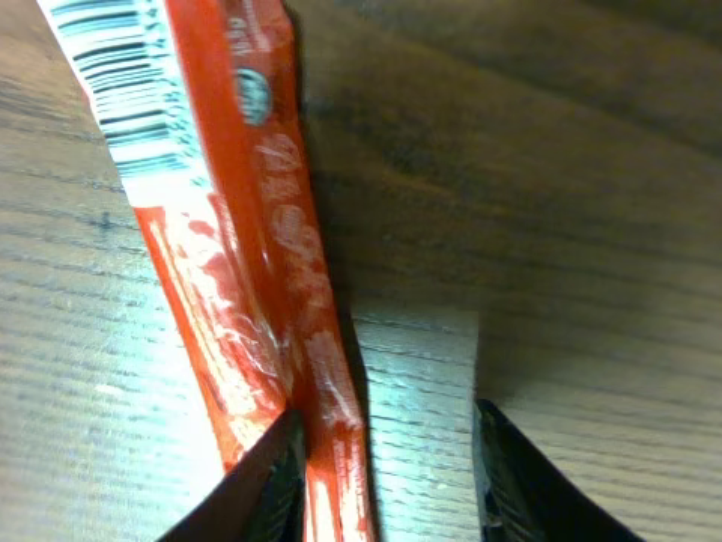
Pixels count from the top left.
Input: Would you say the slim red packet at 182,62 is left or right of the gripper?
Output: left
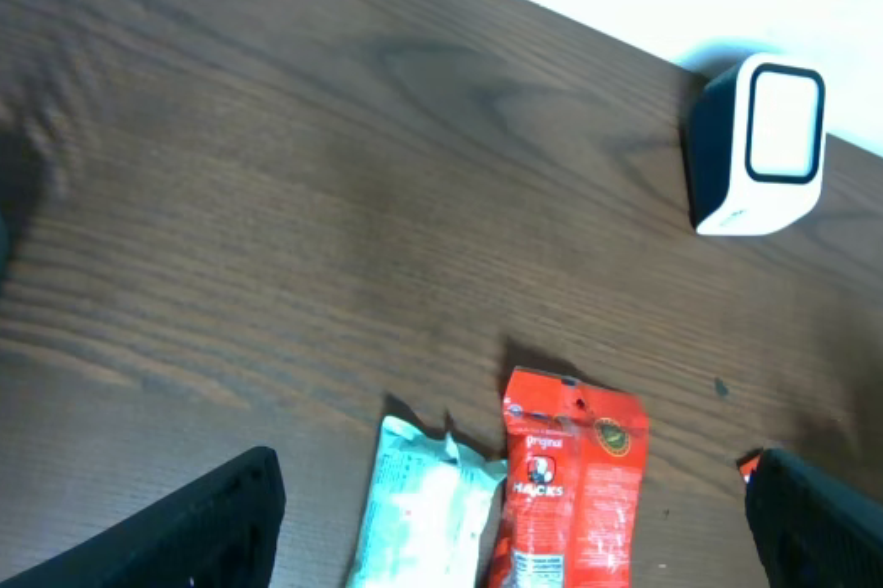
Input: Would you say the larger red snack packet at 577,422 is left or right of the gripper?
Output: right
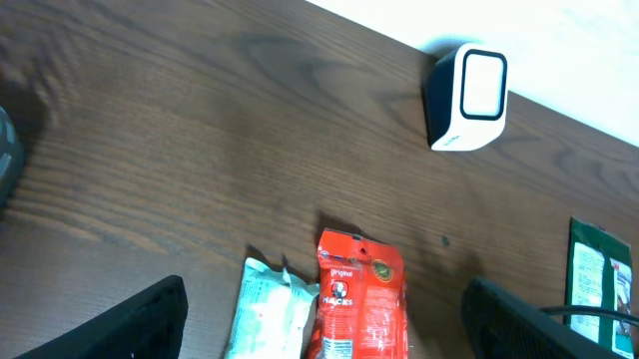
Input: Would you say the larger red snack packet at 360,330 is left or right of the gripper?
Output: right
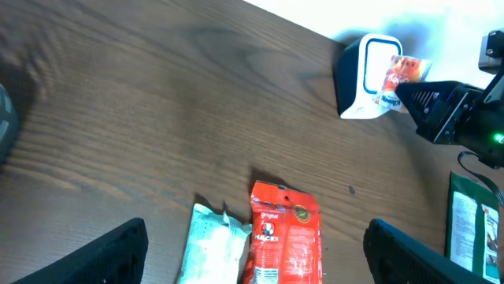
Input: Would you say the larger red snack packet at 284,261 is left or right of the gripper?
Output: right
